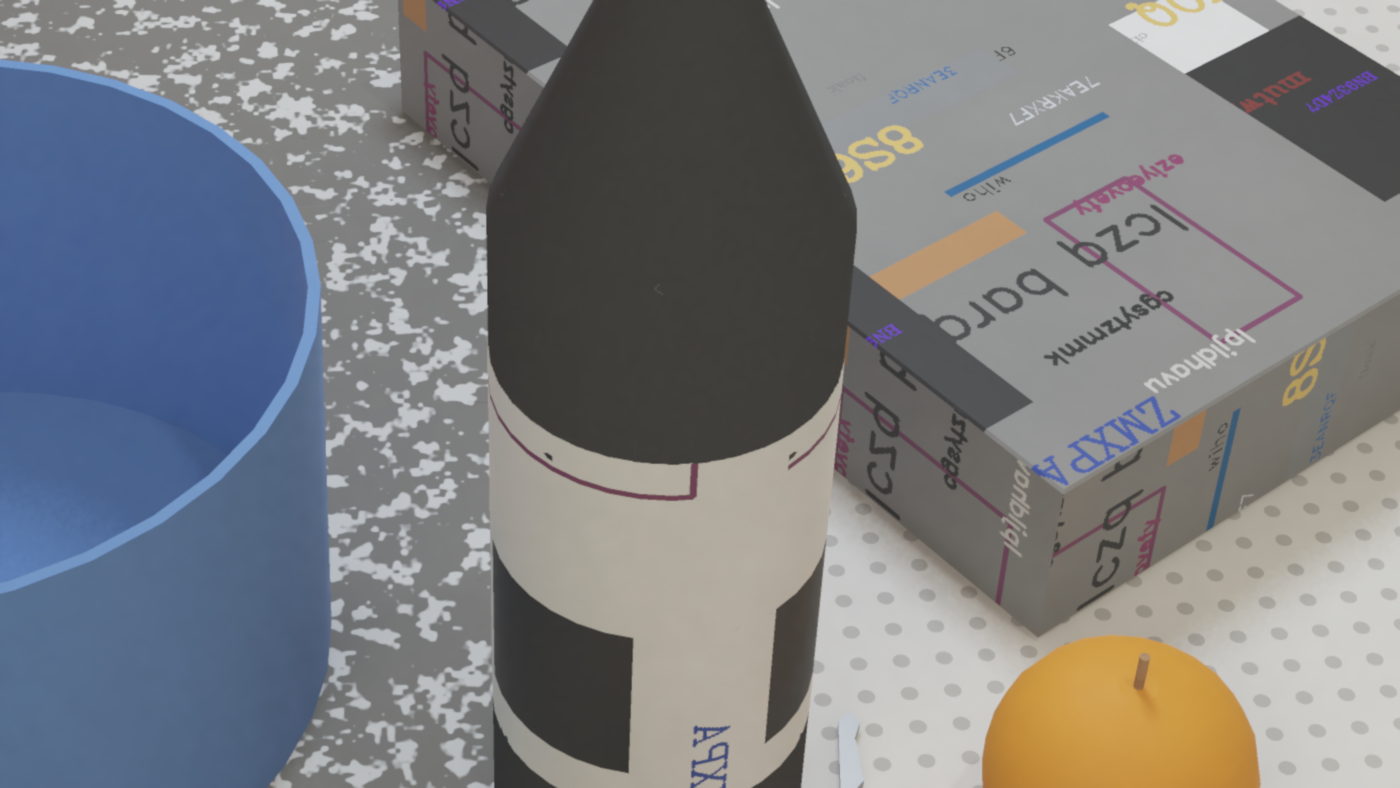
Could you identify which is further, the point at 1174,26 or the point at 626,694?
the point at 1174,26

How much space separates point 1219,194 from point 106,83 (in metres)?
0.313

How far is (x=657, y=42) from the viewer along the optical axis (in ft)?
1.709

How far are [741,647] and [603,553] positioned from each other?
0.044m

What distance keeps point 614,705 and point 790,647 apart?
0.137ft

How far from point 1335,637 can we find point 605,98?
12.19 inches

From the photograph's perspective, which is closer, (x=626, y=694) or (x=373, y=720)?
(x=626, y=694)

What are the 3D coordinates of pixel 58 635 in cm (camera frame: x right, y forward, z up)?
(-13.7, 59.4, -5.2)

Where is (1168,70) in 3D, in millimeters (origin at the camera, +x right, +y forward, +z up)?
(142, 839, 98)

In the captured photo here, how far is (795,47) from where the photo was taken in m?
0.840

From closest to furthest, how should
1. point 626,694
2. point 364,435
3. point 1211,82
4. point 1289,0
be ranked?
point 626,694 < point 364,435 < point 1211,82 < point 1289,0

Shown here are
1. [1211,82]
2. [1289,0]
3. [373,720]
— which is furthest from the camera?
[1289,0]

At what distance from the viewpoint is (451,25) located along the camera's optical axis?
84.9cm

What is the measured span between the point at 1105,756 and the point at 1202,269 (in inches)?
7.25

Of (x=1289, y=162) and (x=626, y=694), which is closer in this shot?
(x=626, y=694)

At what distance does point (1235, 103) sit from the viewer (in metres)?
0.828

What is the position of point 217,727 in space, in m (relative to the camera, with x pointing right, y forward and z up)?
(-0.114, 0.653, -0.078)

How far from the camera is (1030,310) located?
0.753 m

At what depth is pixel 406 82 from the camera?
88.8cm

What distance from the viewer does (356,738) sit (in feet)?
2.302

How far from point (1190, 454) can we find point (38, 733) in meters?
0.308

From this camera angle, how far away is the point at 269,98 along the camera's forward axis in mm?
902

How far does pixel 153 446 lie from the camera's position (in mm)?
772
